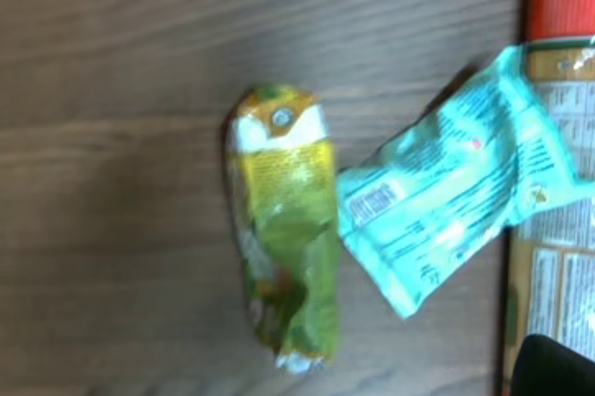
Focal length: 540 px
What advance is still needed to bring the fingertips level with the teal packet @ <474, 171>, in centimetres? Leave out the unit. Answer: 16.9
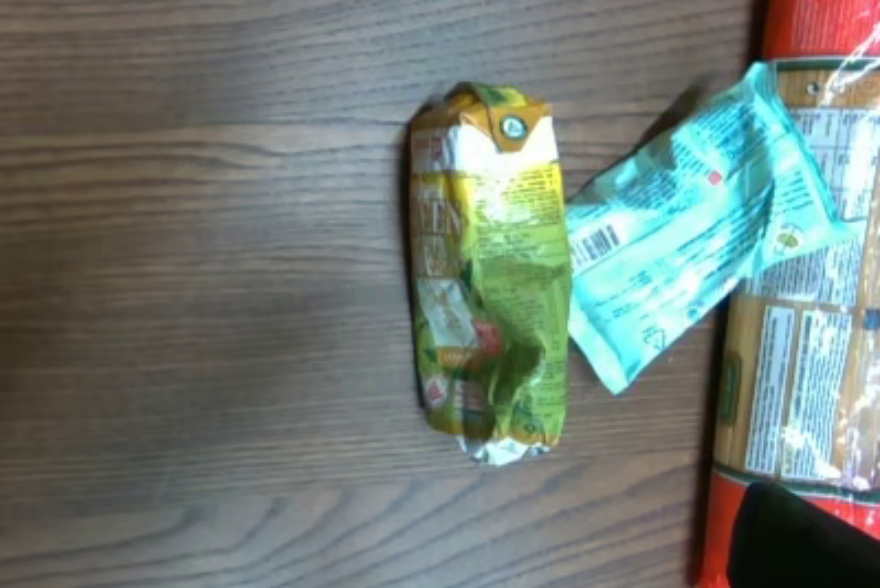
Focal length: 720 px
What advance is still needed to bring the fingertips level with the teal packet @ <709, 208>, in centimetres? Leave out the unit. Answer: 20.2
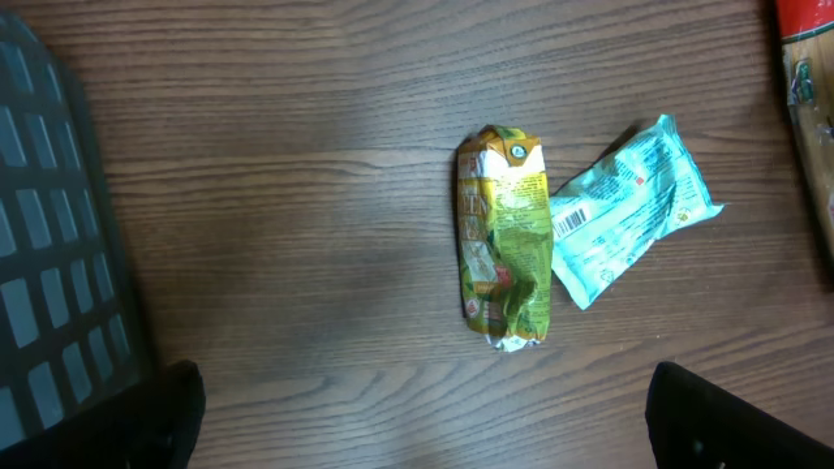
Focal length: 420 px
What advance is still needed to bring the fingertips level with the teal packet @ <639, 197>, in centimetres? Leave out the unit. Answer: 20.7
